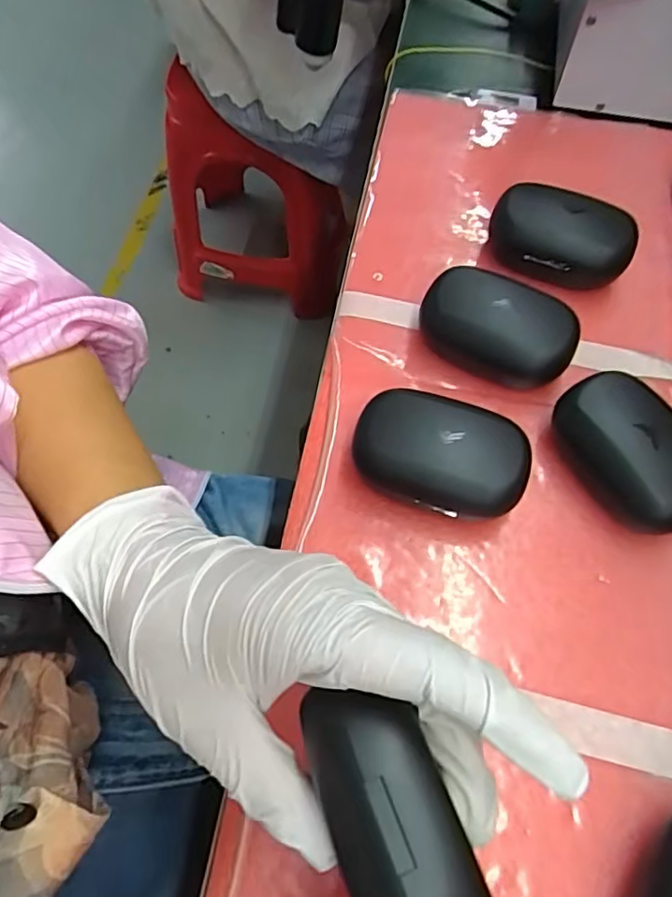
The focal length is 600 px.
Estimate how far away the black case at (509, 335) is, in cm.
33.9
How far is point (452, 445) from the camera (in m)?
0.284
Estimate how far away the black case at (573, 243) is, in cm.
37.4
